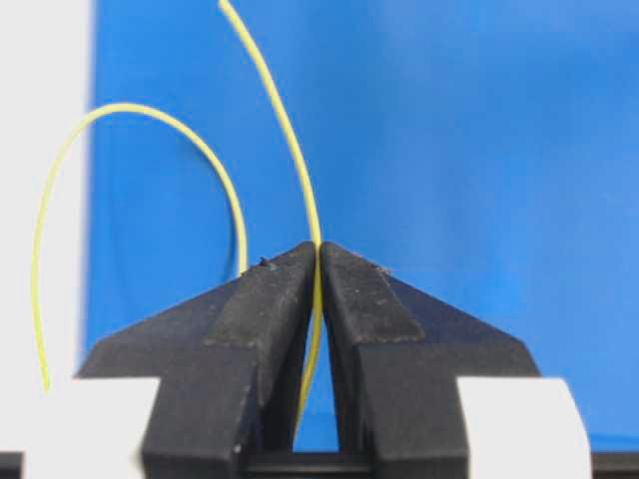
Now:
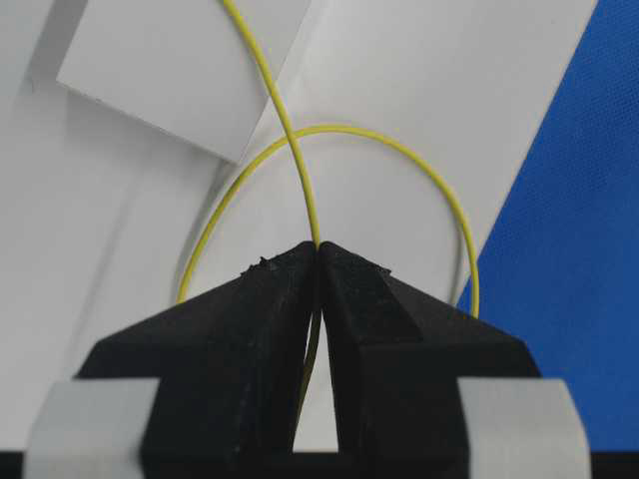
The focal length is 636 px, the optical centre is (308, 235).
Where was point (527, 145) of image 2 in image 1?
[91, 89]
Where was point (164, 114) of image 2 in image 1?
out of view
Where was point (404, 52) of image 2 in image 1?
out of view
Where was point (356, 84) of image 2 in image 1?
out of view
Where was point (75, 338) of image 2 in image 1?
out of view
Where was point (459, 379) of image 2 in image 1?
on the gripper
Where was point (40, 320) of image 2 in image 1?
out of view
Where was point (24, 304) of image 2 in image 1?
out of view
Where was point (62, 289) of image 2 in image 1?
out of view
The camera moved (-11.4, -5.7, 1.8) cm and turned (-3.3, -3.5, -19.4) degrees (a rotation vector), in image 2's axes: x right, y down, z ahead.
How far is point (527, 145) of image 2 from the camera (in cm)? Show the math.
In image 1: (91, 89)
Lens distortion: small
Corrected for the turn = (91, 89) rotated by (3.3, 3.5, 19.4) degrees = (196, -5)
Parallax in x = 196 - 527 = -331 px
Pixels from centre = 196 - 308 = -112 px
Depth = (focal length * move right - pixels from centre * move ahead) / parallax = (636 * (-11.4) - (-112) * 1.8) / (-331) = (-7250.4 - (-201.6)) / (-331) = -7048.8 / (-331) = 21.3 cm
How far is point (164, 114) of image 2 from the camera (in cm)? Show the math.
In image 1: out of view, so can't triangulate
Depth: about 17.8 cm
